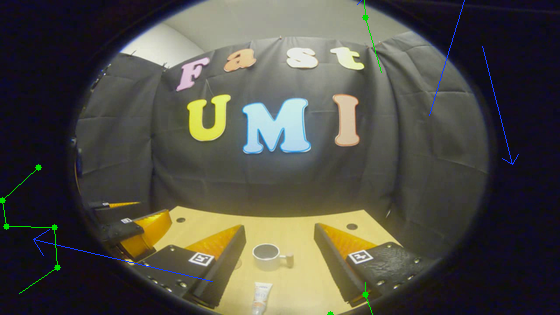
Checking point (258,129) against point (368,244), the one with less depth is point (368,244).
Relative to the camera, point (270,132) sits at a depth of 671 millimetres.
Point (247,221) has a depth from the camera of 612 millimetres.
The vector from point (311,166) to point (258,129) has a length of 333 millimetres.
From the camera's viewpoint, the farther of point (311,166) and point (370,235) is point (311,166).
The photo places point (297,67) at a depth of 626 millimetres.
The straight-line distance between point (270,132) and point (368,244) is 650 millimetres.
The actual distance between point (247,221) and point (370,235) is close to 570 millimetres.
